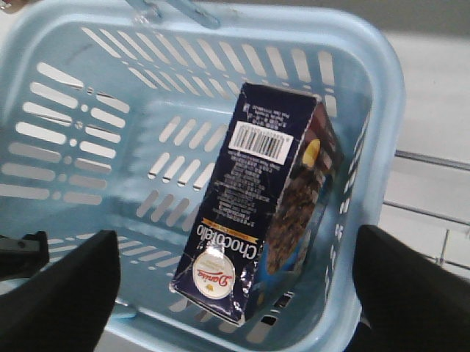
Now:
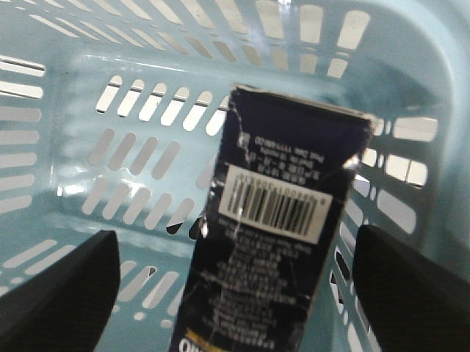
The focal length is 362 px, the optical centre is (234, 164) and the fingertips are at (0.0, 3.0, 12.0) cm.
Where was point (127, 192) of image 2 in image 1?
[172, 201]
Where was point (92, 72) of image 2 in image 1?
[161, 113]
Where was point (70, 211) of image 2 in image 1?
[127, 214]
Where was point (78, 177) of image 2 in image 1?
[138, 188]
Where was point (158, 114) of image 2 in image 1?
[203, 143]
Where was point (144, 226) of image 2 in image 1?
[181, 228]
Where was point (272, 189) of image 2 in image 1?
[259, 132]
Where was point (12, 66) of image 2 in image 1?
[110, 101]
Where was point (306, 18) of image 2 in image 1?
[297, 60]
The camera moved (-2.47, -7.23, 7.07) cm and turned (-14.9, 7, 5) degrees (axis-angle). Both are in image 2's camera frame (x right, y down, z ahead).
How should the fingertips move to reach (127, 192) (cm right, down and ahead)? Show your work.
Same point in image 1: (172, 201)
Lens distortion: small
Corrected for the turn = (172, 201) rotated by (14.9, -7, -5) degrees = (124, 113)
Disparity in y = 113 - 192 = -79 px
Pixels from centre = 113 - 164 = -51 px
Depth = (focal length · move down - pixels from centre · move ahead) / disparity = (362 · (-7.23) - (-51) · 7.07) / (-79) = (-2617.26 - (-360.57)) / (-79) = -2256.69 / (-79) = 28.6 cm
Right of the camera = (x - centre x) · depth / focal length = (127 - 234) · 28.6 / 362 = -8.5 cm
Down from the camera = (y - centre y) · depth / focal length = (192 - 164) · 28.6 / 362 = 2.2 cm
Offset = (right, down, depth) - fingertips = (-8.5, 2.2, 28.6) - (0.0, 3.0, 12.0) = (-8.5, -0.8, 16.6) cm
Between the fingers? no
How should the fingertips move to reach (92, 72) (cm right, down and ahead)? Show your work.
Same point in image 1: (161, 113)
Lens distortion: small
Corrected for the turn = (161, 113) rotated by (14.9, -7, -5) degrees = (97, 17)
Disparity in y = 17 - 72 = -55 px
Pixels from centre = 17 - 164 = -147 px
Depth = (focal length · move down - pixels from centre · move ahead) / disparity = (362 · (-7.23) - (-147) · 7.07) / (-55) = (-2617.26 - (-1039.29)) / (-55) = -1577.97 / (-55) = 28.7 cm
Right of the camera = (x - centre x) · depth / focal length = (92 - 234) · 28.7 / 362 = -11.3 cm
Down from the camera = (y - centre y) · depth / focal length = (72 - 164) · 28.7 / 362 = -7.3 cm
Offset = (right, down, depth) - fingertips = (-11.3, -7.3, 28.7) - (0.0, 3.0, 12.0) = (-11.3, -10.3, 16.7) cm
Between the fingers? no
